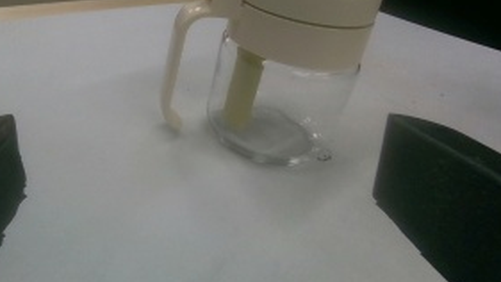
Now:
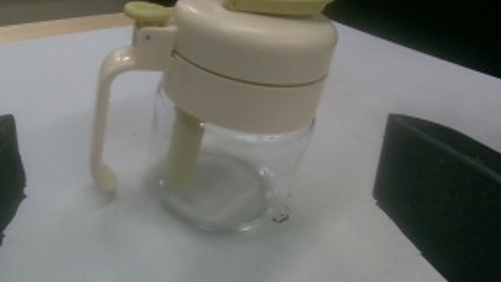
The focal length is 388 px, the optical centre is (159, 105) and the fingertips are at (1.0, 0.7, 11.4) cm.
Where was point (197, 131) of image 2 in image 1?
[257, 68]
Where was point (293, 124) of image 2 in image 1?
[342, 63]
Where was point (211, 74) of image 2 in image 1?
[276, 17]
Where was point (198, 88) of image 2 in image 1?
[264, 30]
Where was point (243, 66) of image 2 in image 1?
[304, 9]
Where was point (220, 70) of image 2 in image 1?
[284, 13]
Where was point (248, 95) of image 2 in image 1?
[306, 34]
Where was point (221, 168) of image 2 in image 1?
[268, 120]
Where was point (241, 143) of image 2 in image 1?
[295, 79]
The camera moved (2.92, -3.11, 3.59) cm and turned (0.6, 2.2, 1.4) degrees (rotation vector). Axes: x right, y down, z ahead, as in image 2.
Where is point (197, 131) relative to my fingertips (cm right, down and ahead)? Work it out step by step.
Match in image 1: (257, 68)
Lens distortion: small
Corrected for the turn = (257, 68) rotated by (-0.6, -2.2, -1.4) degrees = (240, 70)
Shift in y = 70 - 131 = -61 px
Pixels from centre = 70 - 105 = -35 px
Depth = (focal length · move down - pixels from centre · move ahead) / shift = (388 · (-3.11) - (-35) · 3.59) / (-61) = (-1206.68 - (-125.65)) / (-61) = -1081.03 / (-61) = 17.7 cm
Right of the camera = (x - centre x) · depth / focal length = (197 - 159) · 17.7 / 388 = 1.7 cm
Down from the camera = (y - centre y) · depth / focal length = (131 - 105) · 17.7 / 388 = 1.2 cm
Offset = (right, down, depth) - fingertips = (1.7, 1.2, 17.7) - (1.0, 0.7, 11.4) = (0.7, 0.5, 6.3) cm
If I closed now, would that point be between the fingertips? no
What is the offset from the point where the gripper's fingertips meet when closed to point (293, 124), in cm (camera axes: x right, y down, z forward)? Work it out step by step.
Match in image 1: (342, 63)
Lens distortion: small
Corrected for the turn = (342, 63) rotated by (-0.6, -2.2, -1.4) degrees = (323, 64)
Shift in y = 64 - 124 = -60 px
Pixels from centre = 64 - 105 = -41 px
Depth = (focal length · move down - pixels from centre · move ahead) / shift = (388 · (-3.11) - (-41) · 3.59) / (-60) = (-1206.68 - (-147.19)) / (-60) = -1059.49 / (-60) = 17.7 cm
Right of the camera = (x - centre x) · depth / focal length = (293 - 159) · 17.7 / 388 = 6.1 cm
Down from the camera = (y - centre y) · depth / focal length = (124 - 105) · 17.7 / 388 = 0.9 cm
Offset = (right, down, depth) - fingertips = (6.1, 0.9, 17.7) - (1.0, 0.7, 11.4) = (5.1, 0.2, 6.3) cm
If I closed now, would that point be between the fingertips? no
